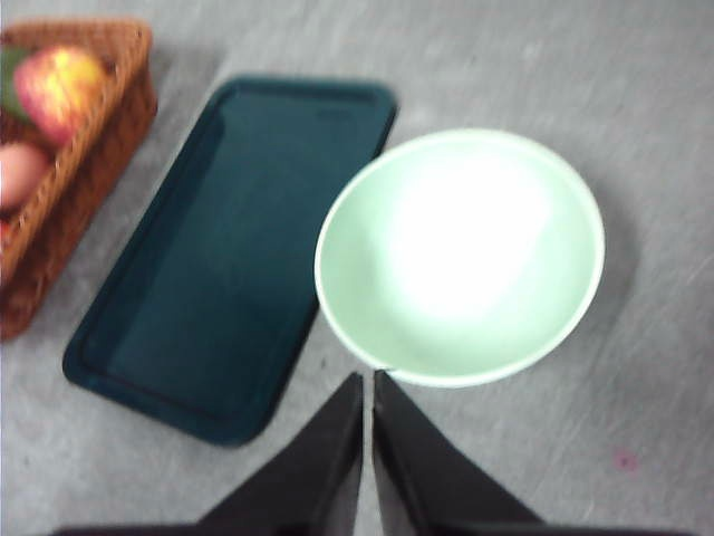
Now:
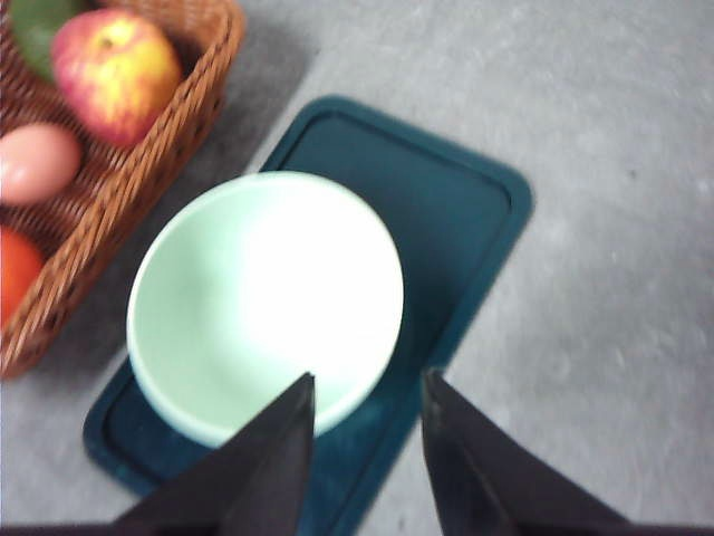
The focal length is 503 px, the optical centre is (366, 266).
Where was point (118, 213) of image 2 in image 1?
[66, 178]
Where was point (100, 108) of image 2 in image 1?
[52, 113]
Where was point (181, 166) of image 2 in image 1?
[127, 157]
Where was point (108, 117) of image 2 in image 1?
[59, 119]
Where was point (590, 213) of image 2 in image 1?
[443, 97]
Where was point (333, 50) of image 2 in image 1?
[235, 50]
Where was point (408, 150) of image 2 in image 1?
[297, 95]
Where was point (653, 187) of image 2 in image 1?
[489, 64]
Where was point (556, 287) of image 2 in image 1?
hidden
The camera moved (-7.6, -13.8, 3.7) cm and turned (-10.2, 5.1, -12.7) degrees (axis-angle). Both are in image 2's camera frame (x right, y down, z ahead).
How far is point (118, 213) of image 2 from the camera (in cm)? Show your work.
Match in image 1: (66, 178)
Lens distortion: small
With the camera's turn undone = (66, 178) rotated by (10.2, -5.1, 12.7) degrees = (21, -5)
Parallax in y = -5 - 213 = -218 px
Pixels from centre = -5 - 266 = -271 px
Depth = (focal length · move down - pixels from centre · move ahead) / parallax = (503 · (-13.8) - (-271) · 3.7) / (-218) = (-6941.4 - (-1002.7)) / (-218) = -5938.7 / (-218) = 27.2 cm
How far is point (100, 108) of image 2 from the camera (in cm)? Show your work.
Match in image 1: (52, 113)
Lens distortion: small
With the camera's turn undone = (52, 113) rotated by (10.2, -5.1, 12.7) degrees = (13, -89)
Parallax in y = -89 - 108 = -197 px
Pixels from centre = -89 - 266 = -355 px
Depth = (focal length · move down - pixels from centre · move ahead) / parallax = (503 · (-13.8) - (-355) · 3.7) / (-197) = (-6941.4 - (-1313.5)) / (-197) = -5627.9 / (-197) = 28.6 cm
